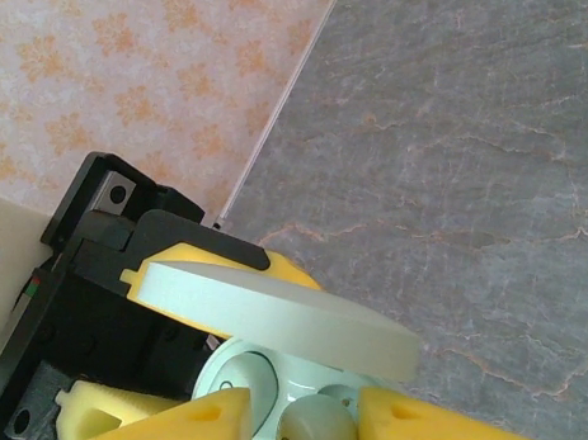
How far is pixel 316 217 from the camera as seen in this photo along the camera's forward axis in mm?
588

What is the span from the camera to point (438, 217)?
46.7 centimetres

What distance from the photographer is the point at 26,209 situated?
0.150 meters

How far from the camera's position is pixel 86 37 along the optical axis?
62.3 centimetres

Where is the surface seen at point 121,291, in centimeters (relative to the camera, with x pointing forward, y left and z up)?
(13.2, 4.6, -1.9)

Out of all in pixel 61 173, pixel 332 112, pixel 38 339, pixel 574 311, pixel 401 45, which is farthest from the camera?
pixel 61 173

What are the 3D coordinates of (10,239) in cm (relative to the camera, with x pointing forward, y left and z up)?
(14.7, 8.3, -0.6)

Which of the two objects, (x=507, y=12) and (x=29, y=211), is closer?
(x=29, y=211)

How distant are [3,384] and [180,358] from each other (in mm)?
59

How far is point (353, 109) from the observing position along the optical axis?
0.600 metres

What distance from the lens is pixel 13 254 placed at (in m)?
0.148

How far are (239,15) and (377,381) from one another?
27.84 inches

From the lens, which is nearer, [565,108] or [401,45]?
[565,108]

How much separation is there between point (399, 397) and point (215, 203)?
29.38 inches

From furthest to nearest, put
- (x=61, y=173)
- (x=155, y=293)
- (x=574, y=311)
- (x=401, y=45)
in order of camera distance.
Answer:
(x=61, y=173), (x=401, y=45), (x=574, y=311), (x=155, y=293)

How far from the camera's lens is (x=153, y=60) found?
677 mm

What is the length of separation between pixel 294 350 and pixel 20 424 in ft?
0.320

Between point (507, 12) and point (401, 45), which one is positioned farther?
point (401, 45)

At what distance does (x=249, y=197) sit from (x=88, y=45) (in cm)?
28.2

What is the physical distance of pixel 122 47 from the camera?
0.651 metres

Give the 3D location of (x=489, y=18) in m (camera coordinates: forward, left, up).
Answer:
(0.493, -0.197, 0.203)

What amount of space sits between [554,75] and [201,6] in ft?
1.542

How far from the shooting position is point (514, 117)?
44.1 centimetres
